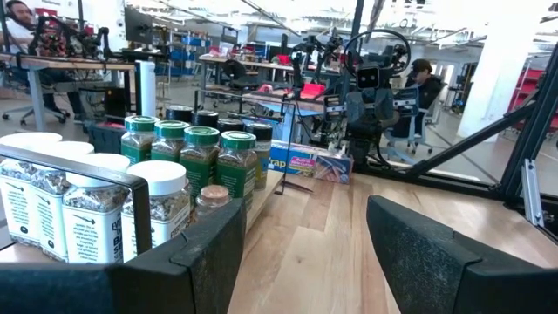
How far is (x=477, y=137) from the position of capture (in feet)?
2.205

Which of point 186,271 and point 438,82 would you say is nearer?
point 186,271

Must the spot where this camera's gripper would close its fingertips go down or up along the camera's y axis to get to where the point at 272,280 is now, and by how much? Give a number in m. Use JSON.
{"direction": "down", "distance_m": 0.126}

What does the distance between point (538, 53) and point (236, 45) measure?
14.793 feet

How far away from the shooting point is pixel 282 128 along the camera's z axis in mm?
2734

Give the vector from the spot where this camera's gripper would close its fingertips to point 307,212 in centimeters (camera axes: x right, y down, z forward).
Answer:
(3.8, 7.6, 40.0)

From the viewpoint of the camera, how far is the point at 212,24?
449.7 cm

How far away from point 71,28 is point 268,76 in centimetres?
263.3

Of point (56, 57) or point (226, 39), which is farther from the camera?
point (226, 39)

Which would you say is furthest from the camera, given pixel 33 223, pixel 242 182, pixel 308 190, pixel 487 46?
pixel 487 46

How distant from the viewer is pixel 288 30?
13.672 ft

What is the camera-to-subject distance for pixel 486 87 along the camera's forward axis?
4.153m

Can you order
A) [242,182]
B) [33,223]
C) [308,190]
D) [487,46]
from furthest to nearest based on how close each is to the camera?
[487,46], [308,190], [242,182], [33,223]

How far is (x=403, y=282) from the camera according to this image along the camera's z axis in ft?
0.265

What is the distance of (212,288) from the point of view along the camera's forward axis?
0.217 feet

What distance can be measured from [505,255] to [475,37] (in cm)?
520.7

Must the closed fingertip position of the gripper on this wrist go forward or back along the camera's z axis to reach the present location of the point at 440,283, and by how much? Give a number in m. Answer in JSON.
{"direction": "back", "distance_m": 0.045}

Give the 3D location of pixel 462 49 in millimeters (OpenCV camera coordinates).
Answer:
(2755, -1670, 4235)

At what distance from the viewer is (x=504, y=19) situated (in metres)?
3.895

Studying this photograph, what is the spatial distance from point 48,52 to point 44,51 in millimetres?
41

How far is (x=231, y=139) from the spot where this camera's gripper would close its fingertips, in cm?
24.9

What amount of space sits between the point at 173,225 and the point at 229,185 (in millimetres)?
140

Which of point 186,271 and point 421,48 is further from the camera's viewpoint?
point 421,48

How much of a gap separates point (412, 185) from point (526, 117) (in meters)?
0.293

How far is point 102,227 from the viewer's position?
0.721ft

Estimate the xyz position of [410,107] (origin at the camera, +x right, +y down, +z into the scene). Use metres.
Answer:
(0.258, -0.103, 0.560)

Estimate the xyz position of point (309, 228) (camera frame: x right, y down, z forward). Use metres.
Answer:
(0.047, 0.113, 0.458)
